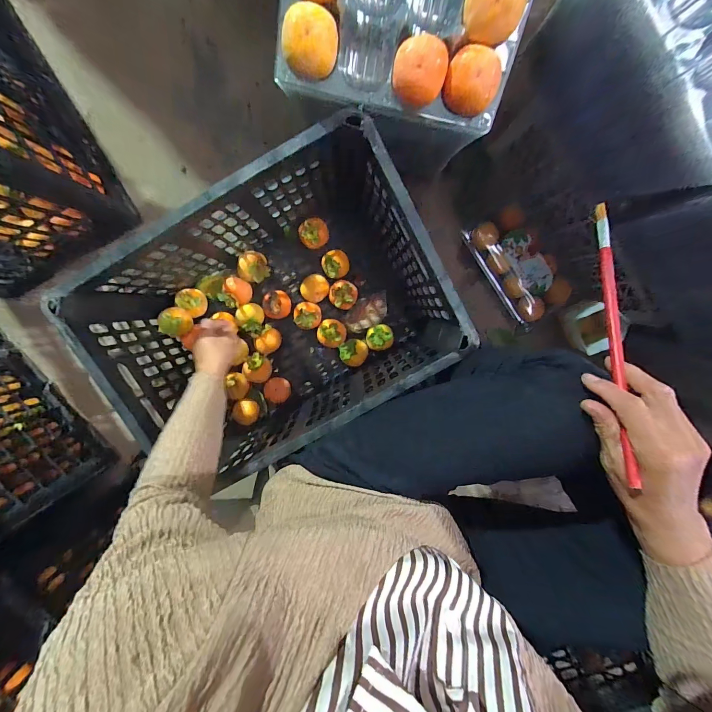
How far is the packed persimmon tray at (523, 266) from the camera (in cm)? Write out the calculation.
Edge pixels: (481, 223), (542, 317)
Actual size: about 23.5 cm
Apparent size = sqrt((542 - 481)^2 + (317 - 223)^2) = 112 px
Focal length: about 330 px
Depth = focal length * actual size / apparent size = 330 * 23.5 / 112 = 69.2 cm
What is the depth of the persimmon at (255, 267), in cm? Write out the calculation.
Edge pixels: (237, 268), (270, 268)
Actual size: about 6.5 cm
Apparent size = 270 - 237 = 33 px
Depth = focal length * actual size / apparent size = 330 * 6.5 / 33 = 65.0 cm
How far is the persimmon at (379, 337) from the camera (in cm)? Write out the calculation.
Edge pixels: (365, 337), (394, 337)
Actual size: about 6.1 cm
Apparent size = 394 - 365 = 29 px
Depth = focal length * actual size / apparent size = 330 * 6.1 / 29 = 69.4 cm
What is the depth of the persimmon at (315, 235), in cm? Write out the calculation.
Edge pixels: (314, 217), (314, 250)
Actual size: about 6.5 cm
Apparent size = 250 - 217 = 33 px
Depth = focal length * actual size / apparent size = 330 * 6.5 / 33 = 65.0 cm
